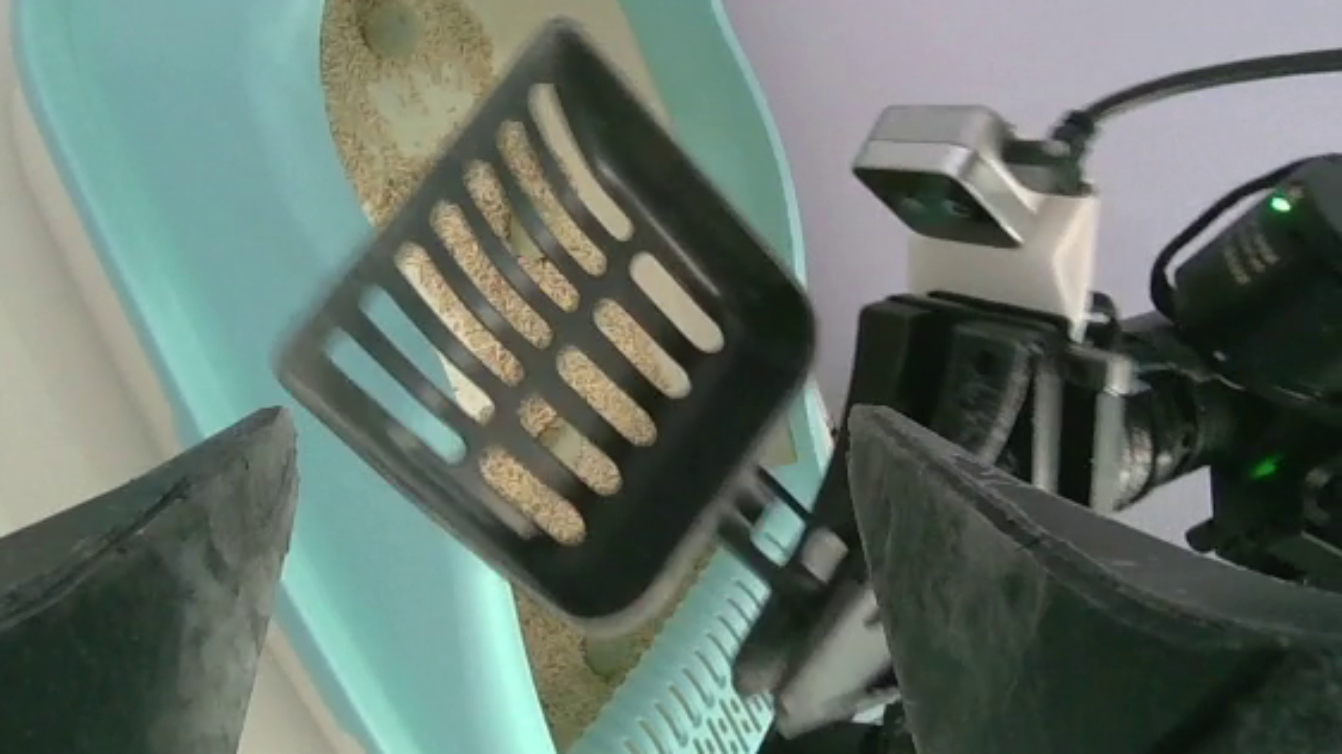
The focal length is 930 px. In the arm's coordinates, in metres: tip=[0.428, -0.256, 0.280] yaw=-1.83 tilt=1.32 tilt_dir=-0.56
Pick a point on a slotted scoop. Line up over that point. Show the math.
Slotted scoop: at (660, 306)
Where the gripper would land: (4, 526)
Error right in the image ~ 0.068 m
Error up in the image ~ 0.044 m
Image right, in the arm's axes = (cos(yaw), sin(yaw)) = (cos(-1.83), sin(-1.83)) = (-0.256, -0.967)
Image up, in the arm's axes = (-sin(yaw), cos(yaw)) = (0.967, -0.256)
Move = error right * image right + error up * image up = 0.068 * (-0.256, -0.967) + 0.044 * (0.967, -0.256) = (0.025, -0.077) m
Goal = tip + move = (0.428, -0.256) + (0.025, -0.077) = (0.453, -0.333) m
Distance to move = sqrt(0.025**2 + (-0.077)**2) = 0.081 m
Lined up before the move (within 0.02 m)? 0.081 >= 0.02, so no
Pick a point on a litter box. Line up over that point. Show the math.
Litter box: at (199, 204)
Where the gripper would land: (4, 526)
Error right in the image ~ 0.001 m
Error up in the image ~ 0.084 m
Image right, in the arm's axes = (cos(yaw), sin(yaw)) = (cos(-1.83), sin(-1.83)) = (-0.256, -0.967)
Image up, in the arm's axes = (-sin(yaw), cos(yaw)) = (0.967, -0.256)
Move = error right * image right + error up * image up = 0.001 * (-0.256, -0.967) + 0.084 * (0.967, -0.256) = (0.081, -0.022) m
Goal = tip + move = (0.428, -0.256) + (0.081, -0.022) = (0.509, -0.278) m
Distance to move = sqrt(0.081**2 + (-0.022)**2) = 0.084 m
Lined up before the move (within 0.02 m)? 0.084 >= 0.02, so no
